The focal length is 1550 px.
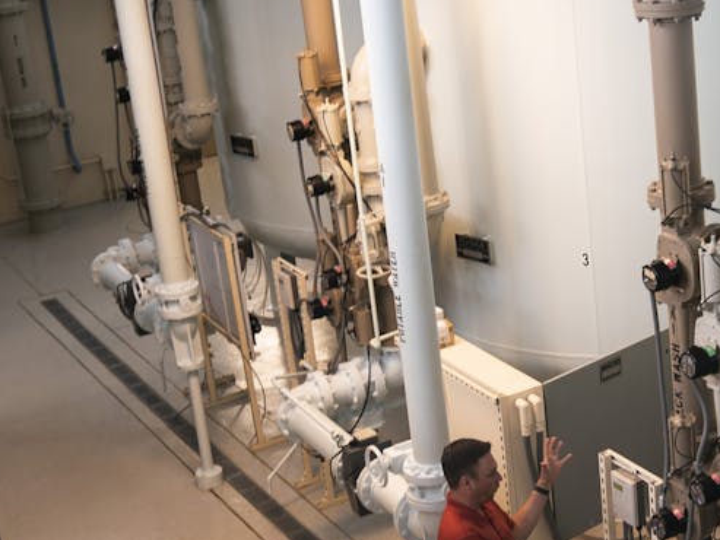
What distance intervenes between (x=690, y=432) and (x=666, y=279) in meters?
0.67

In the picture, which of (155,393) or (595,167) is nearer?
(595,167)

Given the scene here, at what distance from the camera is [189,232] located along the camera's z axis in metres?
9.56

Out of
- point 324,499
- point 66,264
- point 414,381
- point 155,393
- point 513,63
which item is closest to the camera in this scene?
point 414,381

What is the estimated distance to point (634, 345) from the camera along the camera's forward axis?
736cm

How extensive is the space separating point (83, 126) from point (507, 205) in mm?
7970

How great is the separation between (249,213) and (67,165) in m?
5.15

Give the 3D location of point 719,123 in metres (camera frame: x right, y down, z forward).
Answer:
(1.76, -0.73, 7.45)

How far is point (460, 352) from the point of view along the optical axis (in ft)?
24.4

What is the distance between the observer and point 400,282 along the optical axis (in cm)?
627

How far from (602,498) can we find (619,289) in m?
1.56

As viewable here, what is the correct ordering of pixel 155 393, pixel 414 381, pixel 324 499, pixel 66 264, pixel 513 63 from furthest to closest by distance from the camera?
pixel 66 264
pixel 155 393
pixel 324 499
pixel 513 63
pixel 414 381

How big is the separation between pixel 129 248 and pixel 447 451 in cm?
562

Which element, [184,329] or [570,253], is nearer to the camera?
[570,253]

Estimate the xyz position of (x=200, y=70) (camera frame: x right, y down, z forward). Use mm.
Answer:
(-976, -1251, 9983)

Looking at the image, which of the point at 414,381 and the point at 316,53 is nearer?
the point at 414,381

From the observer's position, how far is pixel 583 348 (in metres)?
7.92

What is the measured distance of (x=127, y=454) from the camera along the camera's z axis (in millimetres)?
9957

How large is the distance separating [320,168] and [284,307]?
883 mm

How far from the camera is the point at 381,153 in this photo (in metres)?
6.00

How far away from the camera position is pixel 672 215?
19.5ft

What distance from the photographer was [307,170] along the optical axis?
377 inches

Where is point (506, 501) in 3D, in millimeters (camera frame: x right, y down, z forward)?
(676, 1075, 7168)
